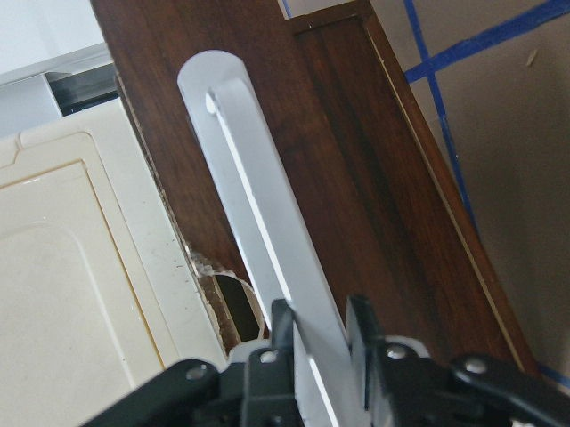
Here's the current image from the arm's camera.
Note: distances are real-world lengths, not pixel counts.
distance from the spot at pixel column 417, row 64 to the spot at pixel column 35, row 279 is roughly 0.308 m
Judging by eye, the spot at pixel column 35, row 279 is 0.281 m from the camera.
Compared with the spot at pixel column 122, row 39, the spot at pixel column 417, row 64 is farther from the lens by 0.114 m.
Looking at the spot at pixel column 299, row 339 and the spot at pixel column 443, row 60, the one further back is the spot at pixel column 443, row 60.
From the viewpoint of this photo, the spot at pixel column 354, row 44 is 0.324 m away.
The distance separating the spot at pixel column 525, row 116 and the spot at pixel column 354, row 44 is roughly 0.146 m.
The range from the camera to the spot at pixel column 525, row 116 is 0.230 m.
